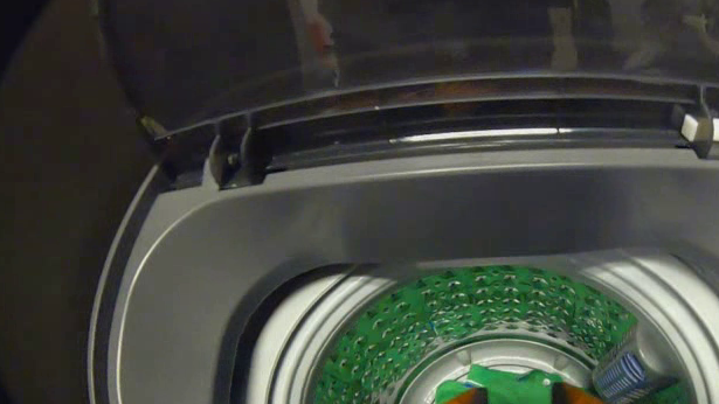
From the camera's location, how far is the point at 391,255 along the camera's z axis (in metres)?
0.16

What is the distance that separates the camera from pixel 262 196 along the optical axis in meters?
0.14

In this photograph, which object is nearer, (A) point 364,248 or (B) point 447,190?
(B) point 447,190

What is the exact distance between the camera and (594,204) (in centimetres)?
11.6

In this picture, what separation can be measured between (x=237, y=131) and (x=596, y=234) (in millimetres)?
165

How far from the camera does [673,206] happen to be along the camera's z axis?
0.345ft

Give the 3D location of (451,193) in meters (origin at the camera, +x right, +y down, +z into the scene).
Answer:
(0.031, -0.003, 0.128)

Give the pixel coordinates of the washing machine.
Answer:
(511, 206)

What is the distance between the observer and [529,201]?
0.12 m

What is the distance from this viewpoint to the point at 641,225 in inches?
4.57

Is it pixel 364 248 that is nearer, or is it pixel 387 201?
pixel 387 201

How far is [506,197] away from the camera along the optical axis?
12.3 centimetres

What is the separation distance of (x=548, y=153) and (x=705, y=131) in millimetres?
67

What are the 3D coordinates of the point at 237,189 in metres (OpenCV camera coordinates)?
(-0.050, -0.007, 0.149)

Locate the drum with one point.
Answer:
(370, 357)

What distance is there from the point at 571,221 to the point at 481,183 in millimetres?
39

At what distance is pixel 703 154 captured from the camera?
98mm

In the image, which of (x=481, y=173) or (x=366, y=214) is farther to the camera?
(x=366, y=214)

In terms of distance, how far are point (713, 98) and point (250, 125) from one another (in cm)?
19.9
